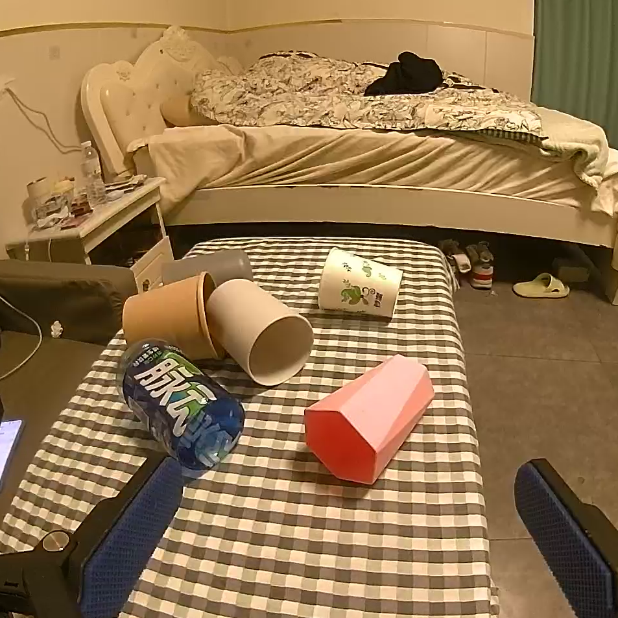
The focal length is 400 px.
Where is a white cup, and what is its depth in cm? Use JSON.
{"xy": [280, 338], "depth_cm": 36.7}
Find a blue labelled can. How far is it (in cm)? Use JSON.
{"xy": [197, 420], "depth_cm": 25.3}
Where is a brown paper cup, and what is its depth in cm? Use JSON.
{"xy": [172, 312], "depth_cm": 33.3}
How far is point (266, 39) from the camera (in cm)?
206.0
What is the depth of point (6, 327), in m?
0.761
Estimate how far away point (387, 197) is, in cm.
124.1
